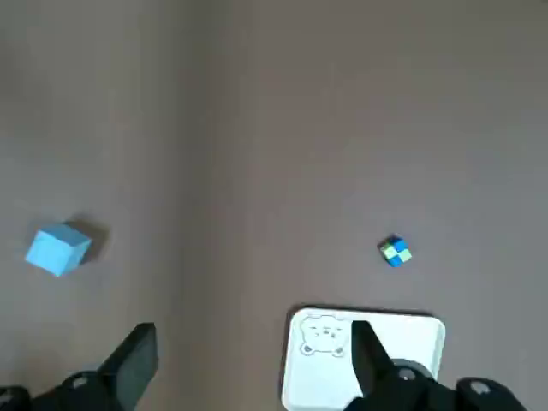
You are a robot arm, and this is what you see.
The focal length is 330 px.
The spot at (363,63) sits 58.9 centimeters from the camera.
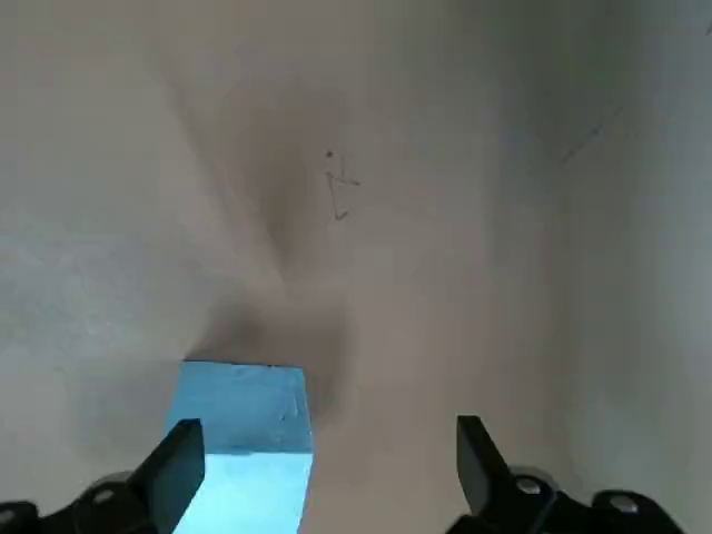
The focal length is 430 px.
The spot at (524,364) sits 26.2 centimeters from the camera.
